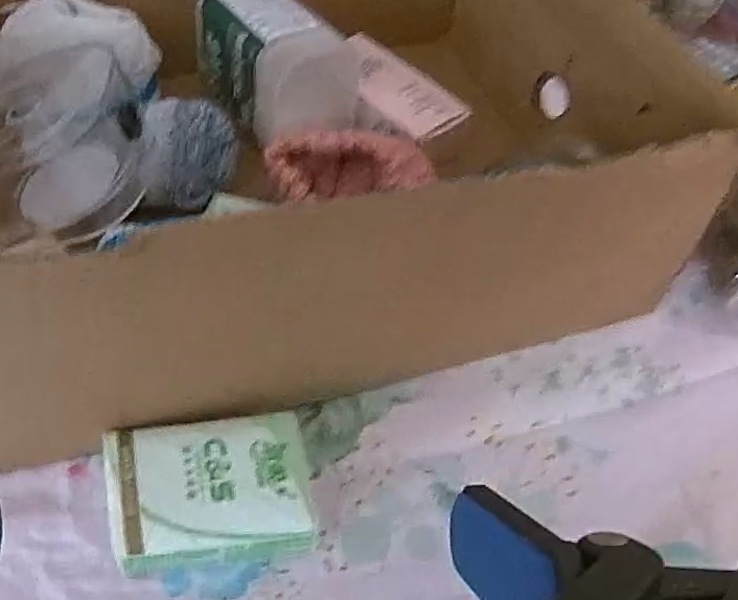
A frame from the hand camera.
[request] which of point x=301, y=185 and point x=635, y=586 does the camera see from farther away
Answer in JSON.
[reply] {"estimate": "point x=301, y=185"}
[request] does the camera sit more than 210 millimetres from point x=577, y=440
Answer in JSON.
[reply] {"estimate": true}
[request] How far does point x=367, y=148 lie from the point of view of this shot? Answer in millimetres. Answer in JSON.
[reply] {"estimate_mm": 278}
